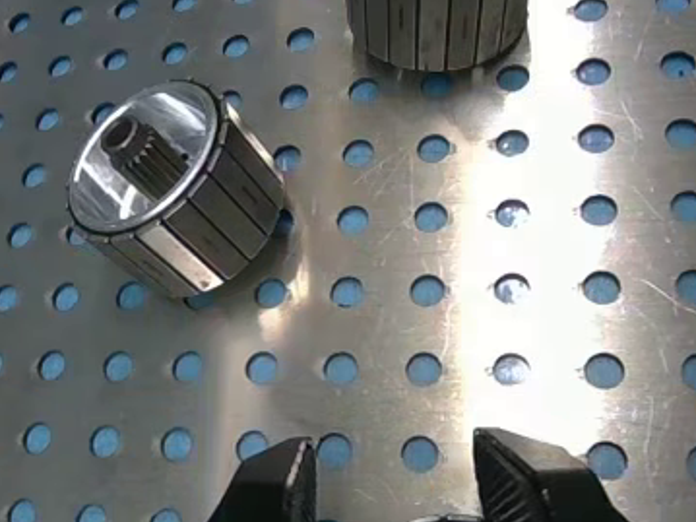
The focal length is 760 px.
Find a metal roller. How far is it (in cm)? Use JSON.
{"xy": [173, 189], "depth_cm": 13.4}
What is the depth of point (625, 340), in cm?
13.1
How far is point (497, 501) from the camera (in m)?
0.099
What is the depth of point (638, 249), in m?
0.136
